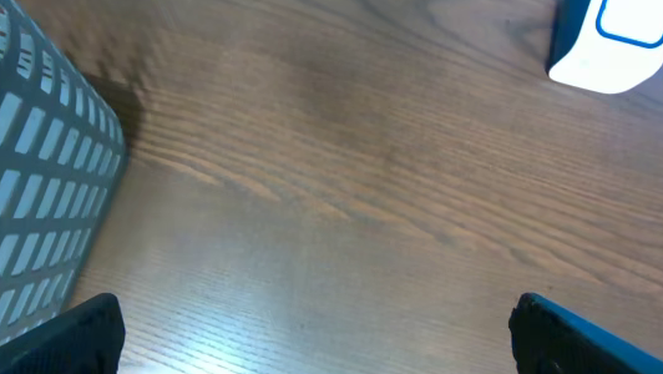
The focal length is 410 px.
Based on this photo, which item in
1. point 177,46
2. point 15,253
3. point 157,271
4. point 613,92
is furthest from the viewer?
point 613,92

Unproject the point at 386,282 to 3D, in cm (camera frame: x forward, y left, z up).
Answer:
(41.1, -5.5, -9.5)

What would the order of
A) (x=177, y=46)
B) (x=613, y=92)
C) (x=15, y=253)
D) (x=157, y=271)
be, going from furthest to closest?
1. (x=613, y=92)
2. (x=177, y=46)
3. (x=157, y=271)
4. (x=15, y=253)

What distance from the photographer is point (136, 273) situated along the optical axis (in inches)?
15.18

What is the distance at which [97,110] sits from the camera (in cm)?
28.6

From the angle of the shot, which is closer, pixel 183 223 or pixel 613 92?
pixel 183 223

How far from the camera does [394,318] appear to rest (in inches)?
16.04

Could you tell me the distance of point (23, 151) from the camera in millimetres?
204

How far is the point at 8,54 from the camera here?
17.2cm

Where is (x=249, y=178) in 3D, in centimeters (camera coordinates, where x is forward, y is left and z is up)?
(40.8, 8.3, 0.8)

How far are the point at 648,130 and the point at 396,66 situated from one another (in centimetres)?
29.1

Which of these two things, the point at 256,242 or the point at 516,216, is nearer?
the point at 256,242

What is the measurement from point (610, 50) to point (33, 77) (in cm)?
47.6

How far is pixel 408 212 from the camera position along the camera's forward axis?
421 millimetres

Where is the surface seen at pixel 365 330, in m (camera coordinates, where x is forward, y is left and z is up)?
(0.403, -0.033, -0.141)

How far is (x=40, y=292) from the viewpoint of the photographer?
0.924 ft

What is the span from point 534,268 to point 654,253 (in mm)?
136

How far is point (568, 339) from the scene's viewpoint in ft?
0.25

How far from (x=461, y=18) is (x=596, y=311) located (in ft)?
1.12

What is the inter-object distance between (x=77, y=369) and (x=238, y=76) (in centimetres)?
37.4

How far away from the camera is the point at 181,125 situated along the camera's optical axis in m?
0.41

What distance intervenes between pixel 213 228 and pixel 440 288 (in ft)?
0.77
